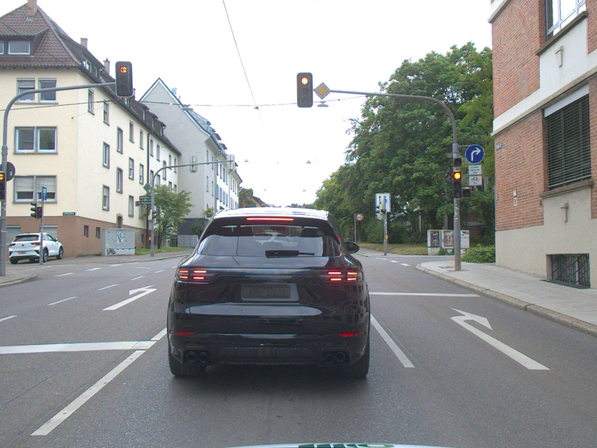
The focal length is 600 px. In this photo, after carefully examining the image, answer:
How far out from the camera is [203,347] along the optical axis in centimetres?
534

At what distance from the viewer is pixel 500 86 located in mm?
19398

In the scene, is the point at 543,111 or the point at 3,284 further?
the point at 3,284

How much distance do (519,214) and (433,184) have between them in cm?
2290

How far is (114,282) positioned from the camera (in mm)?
17803

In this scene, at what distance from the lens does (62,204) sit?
3722cm

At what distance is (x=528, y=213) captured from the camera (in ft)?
56.2

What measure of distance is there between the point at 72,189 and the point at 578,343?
34251 mm

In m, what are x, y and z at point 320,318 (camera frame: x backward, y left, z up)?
(-5.33, -0.20, -0.79)

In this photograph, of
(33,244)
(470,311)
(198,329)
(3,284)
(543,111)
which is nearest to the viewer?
(198,329)

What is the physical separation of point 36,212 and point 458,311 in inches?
1276

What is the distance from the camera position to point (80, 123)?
37.6 metres

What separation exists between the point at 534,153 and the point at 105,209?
3249 centimetres

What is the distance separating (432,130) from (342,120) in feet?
35.7

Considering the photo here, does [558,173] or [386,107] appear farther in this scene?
[386,107]

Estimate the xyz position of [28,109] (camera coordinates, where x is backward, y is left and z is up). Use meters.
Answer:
(-37.50, 16.59, 6.68)

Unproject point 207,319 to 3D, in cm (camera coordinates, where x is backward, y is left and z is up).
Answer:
(-531, 80, -80)

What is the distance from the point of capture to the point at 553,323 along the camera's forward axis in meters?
9.72

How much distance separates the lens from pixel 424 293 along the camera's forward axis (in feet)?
45.8

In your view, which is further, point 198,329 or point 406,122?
point 406,122

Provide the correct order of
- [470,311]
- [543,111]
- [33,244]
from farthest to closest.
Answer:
[33,244], [543,111], [470,311]

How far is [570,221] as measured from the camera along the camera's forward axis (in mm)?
14408

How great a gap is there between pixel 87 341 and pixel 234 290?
11.9ft
